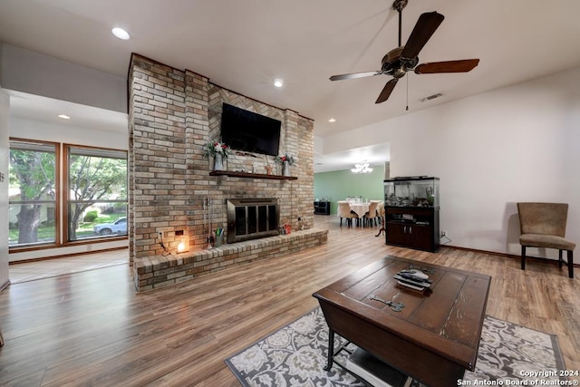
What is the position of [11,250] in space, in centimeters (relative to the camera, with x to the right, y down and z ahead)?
(-497, 102, 372)

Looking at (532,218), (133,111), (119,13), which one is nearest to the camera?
(119,13)

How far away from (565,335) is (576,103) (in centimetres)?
370

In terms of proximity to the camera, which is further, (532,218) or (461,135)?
(461,135)

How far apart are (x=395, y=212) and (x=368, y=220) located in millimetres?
3305

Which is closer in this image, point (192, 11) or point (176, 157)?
point (192, 11)

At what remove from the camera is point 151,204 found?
9.45 feet

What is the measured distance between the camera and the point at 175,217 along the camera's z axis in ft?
10.1

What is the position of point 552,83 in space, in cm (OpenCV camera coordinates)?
(427, -178, 339)

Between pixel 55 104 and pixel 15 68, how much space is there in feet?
1.71

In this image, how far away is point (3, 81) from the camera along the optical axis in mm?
2570

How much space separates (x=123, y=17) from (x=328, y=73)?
2586 mm

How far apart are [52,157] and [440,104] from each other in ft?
26.6

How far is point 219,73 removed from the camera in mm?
3271

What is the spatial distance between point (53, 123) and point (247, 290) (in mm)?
4994

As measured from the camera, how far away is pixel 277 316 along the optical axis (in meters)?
2.01

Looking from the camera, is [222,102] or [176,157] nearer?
[176,157]

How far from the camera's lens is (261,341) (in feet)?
5.51

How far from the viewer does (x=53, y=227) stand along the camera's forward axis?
414 centimetres

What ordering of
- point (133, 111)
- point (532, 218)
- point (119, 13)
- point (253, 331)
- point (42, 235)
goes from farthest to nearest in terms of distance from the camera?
1. point (42, 235)
2. point (532, 218)
3. point (133, 111)
4. point (119, 13)
5. point (253, 331)

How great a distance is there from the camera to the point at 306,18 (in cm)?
223

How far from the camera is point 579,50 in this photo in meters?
2.79

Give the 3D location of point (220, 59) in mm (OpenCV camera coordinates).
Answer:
(-971, -1879, 2920)
